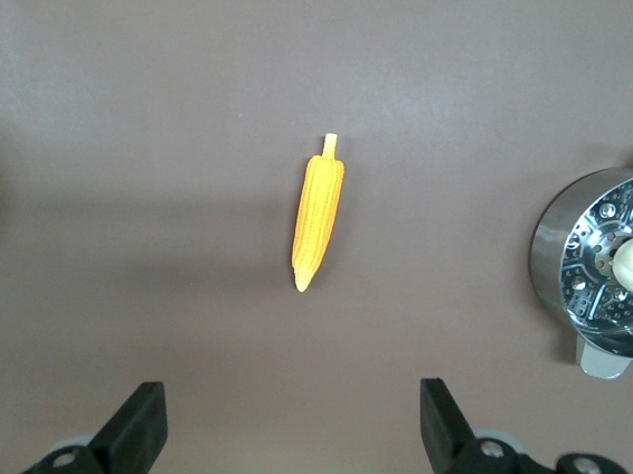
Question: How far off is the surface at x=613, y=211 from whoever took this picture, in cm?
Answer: 57.7 centimeters

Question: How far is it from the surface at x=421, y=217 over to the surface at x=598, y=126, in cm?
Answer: 25.8 centimeters

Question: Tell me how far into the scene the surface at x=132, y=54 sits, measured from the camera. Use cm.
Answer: 54.3 centimeters

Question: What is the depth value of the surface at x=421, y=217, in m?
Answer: 0.582 meters

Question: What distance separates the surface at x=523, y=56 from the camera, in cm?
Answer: 53.5 centimeters

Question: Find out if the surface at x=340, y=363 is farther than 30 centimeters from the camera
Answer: yes

